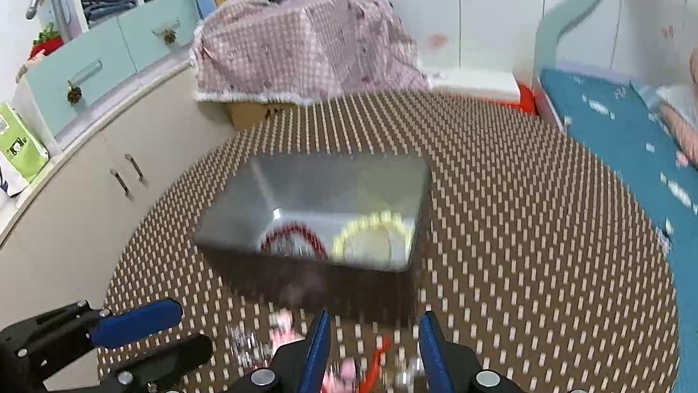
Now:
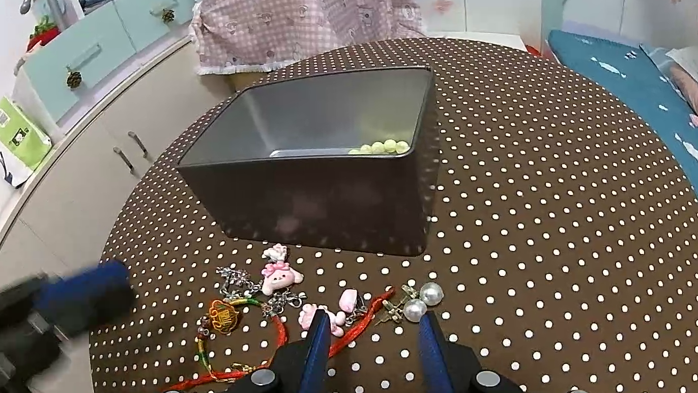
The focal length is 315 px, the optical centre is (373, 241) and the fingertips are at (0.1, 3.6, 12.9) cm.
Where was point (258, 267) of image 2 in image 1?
[266, 330]
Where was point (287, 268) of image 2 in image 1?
[293, 334]
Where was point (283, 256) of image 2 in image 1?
[289, 323]
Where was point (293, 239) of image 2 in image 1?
[297, 306]
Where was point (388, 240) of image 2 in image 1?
[382, 311]
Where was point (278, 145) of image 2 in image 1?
[280, 207]
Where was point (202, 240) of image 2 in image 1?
[209, 295]
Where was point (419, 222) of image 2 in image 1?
[412, 302]
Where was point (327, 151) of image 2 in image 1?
[328, 219]
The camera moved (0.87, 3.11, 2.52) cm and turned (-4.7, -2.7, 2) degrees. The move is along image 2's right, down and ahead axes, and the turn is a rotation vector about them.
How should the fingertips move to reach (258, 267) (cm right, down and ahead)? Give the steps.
In image 1: (266, 330)
Lens distortion: too large to triangulate
Estimated depth ≈ 18.9 cm
Right of the camera ≈ -7.2 cm
Down from the camera ≈ 1.6 cm
Offset = (right, down, depth) - fingertips = (-7.2, 1.6, 18.9) - (0.1, 3.6, 12.9) = (-7.3, -2.0, 6.0) cm
If I closed now, would that point be between the fingertips? no
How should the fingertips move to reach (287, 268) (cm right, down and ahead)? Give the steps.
In image 1: (293, 334)
Lens distortion: too large to triangulate
Estimated depth ≈ 17.6 cm
Right of the camera = (x - centre x) * depth / focal length = (287 - 373) * 17.6 / 315 = -4.8 cm
Down from the camera = (y - centre y) * depth / focal length = (268 - 241) * 17.6 / 315 = 1.5 cm
Offset = (right, down, depth) - fingertips = (-4.8, 1.5, 17.6) - (0.1, 3.6, 12.9) = (-4.9, -2.1, 4.7) cm
If I closed now, would that point be between the fingertips? no
